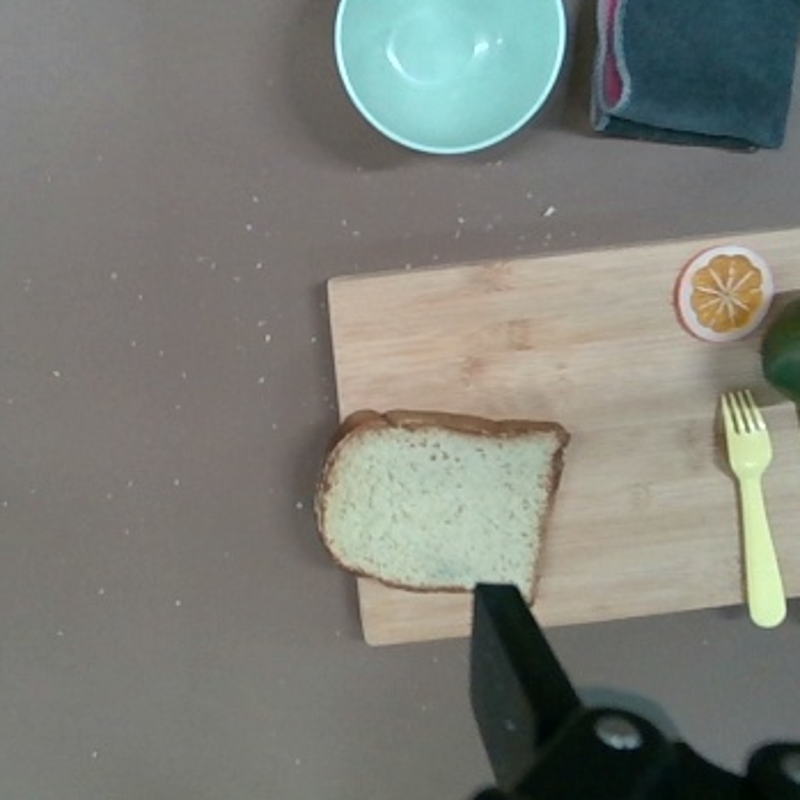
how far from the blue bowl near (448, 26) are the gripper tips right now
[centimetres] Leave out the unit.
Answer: 40.3
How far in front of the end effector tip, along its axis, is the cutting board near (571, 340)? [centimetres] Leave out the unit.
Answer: 36.5
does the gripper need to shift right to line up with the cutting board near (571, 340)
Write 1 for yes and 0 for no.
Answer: 1
